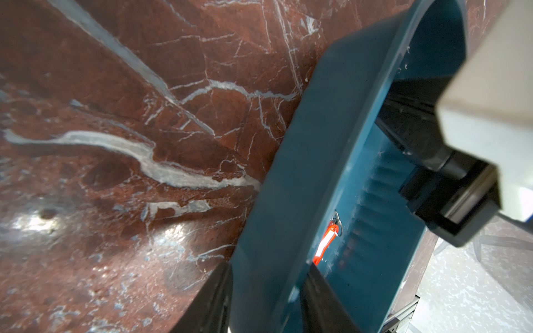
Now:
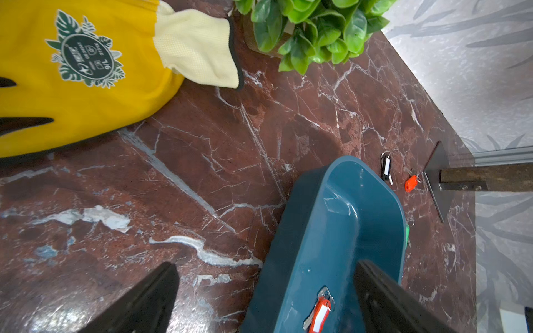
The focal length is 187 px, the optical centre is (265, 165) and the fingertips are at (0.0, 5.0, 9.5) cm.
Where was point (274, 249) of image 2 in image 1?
[283, 162]
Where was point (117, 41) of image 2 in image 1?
out of view
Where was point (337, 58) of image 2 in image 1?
out of view
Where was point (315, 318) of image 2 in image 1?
[319, 243]
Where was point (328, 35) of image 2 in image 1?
out of view
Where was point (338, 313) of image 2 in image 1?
[344, 238]
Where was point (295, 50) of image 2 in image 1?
out of view
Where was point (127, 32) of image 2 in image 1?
out of view
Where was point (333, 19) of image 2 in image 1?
out of view
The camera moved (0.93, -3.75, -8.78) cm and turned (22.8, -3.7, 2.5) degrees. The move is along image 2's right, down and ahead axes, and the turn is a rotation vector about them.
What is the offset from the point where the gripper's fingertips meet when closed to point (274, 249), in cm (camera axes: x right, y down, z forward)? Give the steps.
In image 1: (283, 162)
Lens distortion: small
With the camera's turn undone = (283, 162) rotated by (-22.8, 3.7, -2.5) degrees = (299, 239)
Parallax in x = 299 - 274 = 25 px
Pixels from centre = 299 - 265 = 34 px
Depth = (focal length * move right - pixels from centre * move ahead) / parallax = (187 * 0.93 - 34 * (-8.78)) / 25 = (173.91 - (-298.52)) / 25 = 472.43 / 25 = 18.9 cm
Right of the camera ~ 1.0 cm
Down from the camera ~ 8.0 cm
From the fingertips = (right, down, depth) - fingertips = (1.0, 8.0, 18.9) - (0.0, 5.0, 9.5) = (1.0, 3.0, 9.4) cm
Is that point where the fingertips would close? no
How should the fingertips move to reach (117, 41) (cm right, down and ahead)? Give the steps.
In image 1: out of view, so can't triangulate
Depth ~ 14.4 cm
Right of the camera ~ -11.4 cm
Down from the camera ~ -9.0 cm
From the fingertips = (right, down, depth) - fingertips = (-11.4, -9.0, 14.4) - (0.0, 5.0, 9.5) = (-11.4, -14.0, 4.9) cm
Is that point where the fingertips would close? no
